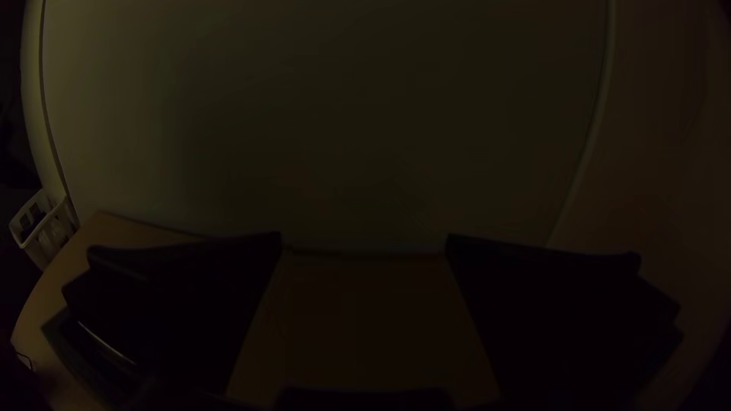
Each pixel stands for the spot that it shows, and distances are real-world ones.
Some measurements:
1. Determine the distance from the point at (563, 78) to the point at (162, 168).
921 mm or so.
2. Estimate the distance from the camera to the point at (235, 98).
430 mm.
3. What's the distance to the point at (162, 168) from the camera position?
Looks like 499 mm.
4. What's the camera depth reading for the point at (324, 352)?
I'd say 345 mm.
5. I want to know how far the point at (563, 78) is from the camera.
I'd say 394 mm.
6. what is distance of the point at (331, 70) to the camera
I'd estimate 411 mm.
7. I'd like the distance from the camera to the point at (577, 207).
The depth is 510 mm.
